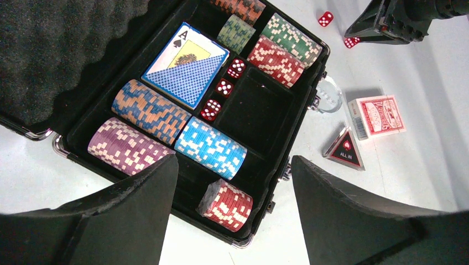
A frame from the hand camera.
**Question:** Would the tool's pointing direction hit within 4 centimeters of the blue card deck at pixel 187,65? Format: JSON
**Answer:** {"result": false}

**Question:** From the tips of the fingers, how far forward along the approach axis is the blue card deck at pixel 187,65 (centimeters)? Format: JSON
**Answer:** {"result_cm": 14.9}

